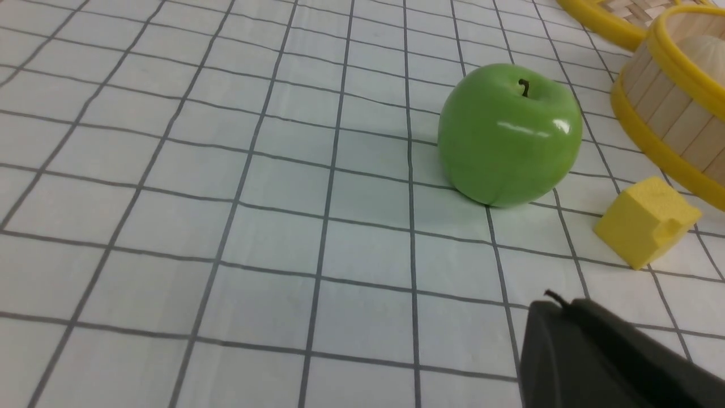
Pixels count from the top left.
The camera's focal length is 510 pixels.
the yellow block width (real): 0.048 m.
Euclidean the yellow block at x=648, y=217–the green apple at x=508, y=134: 0.095 m.
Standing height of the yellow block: 0.035 m.
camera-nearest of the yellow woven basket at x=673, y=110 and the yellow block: The yellow block.
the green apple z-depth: 0.266 m.
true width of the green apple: 0.078 m.
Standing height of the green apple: 0.071 m.
